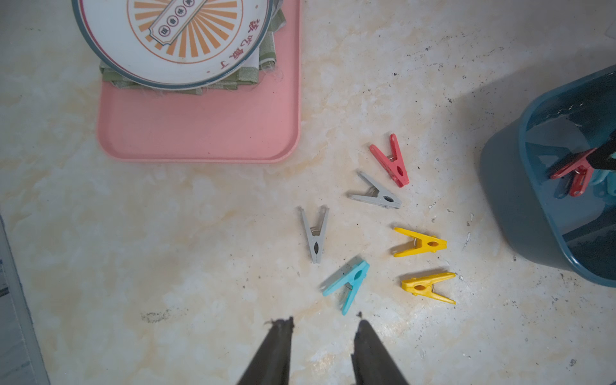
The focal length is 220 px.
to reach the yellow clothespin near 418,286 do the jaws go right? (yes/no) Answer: Yes.
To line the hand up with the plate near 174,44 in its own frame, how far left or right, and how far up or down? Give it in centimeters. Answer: 15 centimeters left; 13 centimeters up.
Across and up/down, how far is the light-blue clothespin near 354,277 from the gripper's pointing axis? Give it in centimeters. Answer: 4 centimeters right; 8 centimeters down.
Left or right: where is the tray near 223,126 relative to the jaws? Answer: Left.
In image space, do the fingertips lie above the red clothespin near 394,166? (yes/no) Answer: No.
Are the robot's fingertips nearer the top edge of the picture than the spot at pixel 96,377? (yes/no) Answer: Yes.
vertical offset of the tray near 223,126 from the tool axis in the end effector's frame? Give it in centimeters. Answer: 5 centimeters up.
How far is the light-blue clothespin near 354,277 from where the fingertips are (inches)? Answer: Approximately 5 inches.
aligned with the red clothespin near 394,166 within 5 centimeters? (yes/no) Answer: No.
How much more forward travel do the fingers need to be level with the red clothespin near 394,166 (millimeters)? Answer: Approximately 163 millimeters.
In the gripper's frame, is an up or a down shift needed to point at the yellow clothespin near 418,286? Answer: Down.
